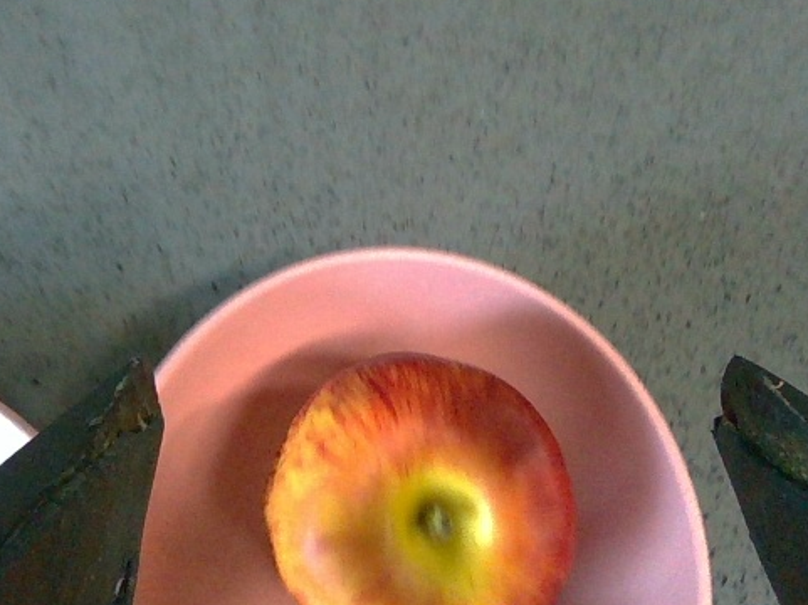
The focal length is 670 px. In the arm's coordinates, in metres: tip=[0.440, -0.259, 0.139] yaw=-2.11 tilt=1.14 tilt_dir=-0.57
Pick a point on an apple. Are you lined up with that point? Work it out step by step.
Apple: at (422, 493)
Going straight down, the gripper lands at: (386, 458)
Error right in the image ≈ 0.008 m
Error up in the image ≈ -0.006 m
Image right, in the arm's axes = (cos(yaw), sin(yaw)) = (cos(-2.11), sin(-2.11)) = (-0.513, -0.858)
Image up, in the arm's axes = (-sin(yaw), cos(yaw)) = (0.858, -0.513)
Move = error right · image right + error up · image up = 0.008 · (-0.513, -0.858) + (-0.006) · (0.858, -0.513) = (-0.009, -0.004) m
Goal = tip + move = (0.440, -0.259) + (-0.009, -0.004) = (0.431, -0.263) m
Distance to move = √((-0.009)² + (-0.004)²) = 0.010 m
Lined up (within 0.02 m)? 0.010 < 0.02, so yes
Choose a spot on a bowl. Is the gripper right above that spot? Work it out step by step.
Bowl: at (242, 372)
Going straight down, the gripper lands at: (386, 458)
Error right in the image ≈ -0.033 m
Error up in the image ≈ 0.027 m
Image right, in the arm's axes = (cos(yaw), sin(yaw)) = (cos(-2.11), sin(-2.11)) = (-0.513, -0.858)
Image up, in the arm's axes = (-sin(yaw), cos(yaw)) = (0.858, -0.513)
Move = error right · image right + error up · image up = -0.033 · (-0.513, -0.858) + 0.027 · (0.858, -0.513) = (0.040, 0.014) m
Goal = tip + move = (0.440, -0.259) + (0.040, 0.014) = (0.480, -0.245) m
Distance to move = √(0.040² + 0.014²) = 0.042 m
Lined up (within 0.02 m)? 0.042 ≥ 0.02, so no
